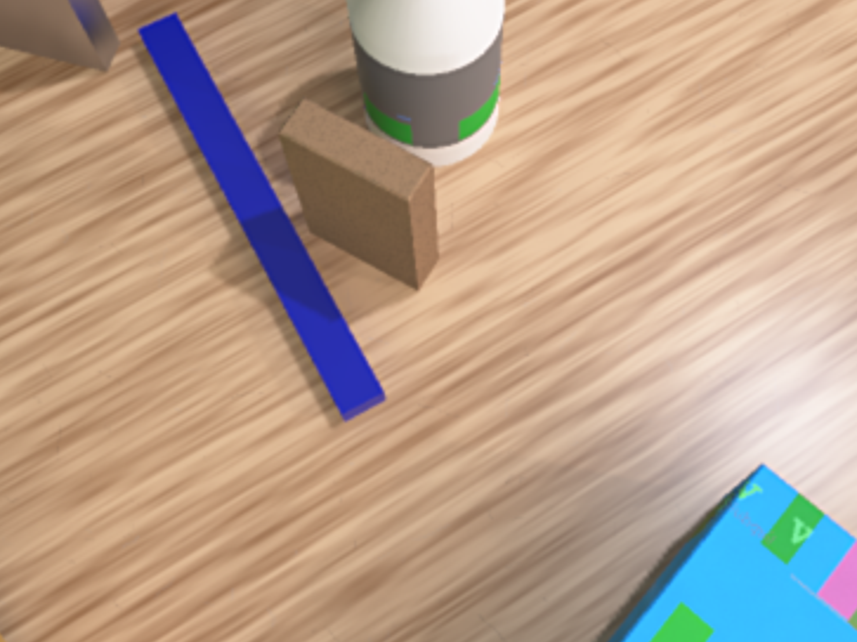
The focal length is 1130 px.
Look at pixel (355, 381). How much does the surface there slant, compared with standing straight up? 90°
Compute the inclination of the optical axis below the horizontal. 71°
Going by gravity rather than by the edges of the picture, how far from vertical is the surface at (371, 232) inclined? 0°
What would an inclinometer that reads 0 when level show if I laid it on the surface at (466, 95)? 90°
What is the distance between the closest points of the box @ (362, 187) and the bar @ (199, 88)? 0.005 metres
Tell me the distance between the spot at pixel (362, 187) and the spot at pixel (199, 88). 0.116 metres
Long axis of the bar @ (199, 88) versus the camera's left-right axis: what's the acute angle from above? 61°
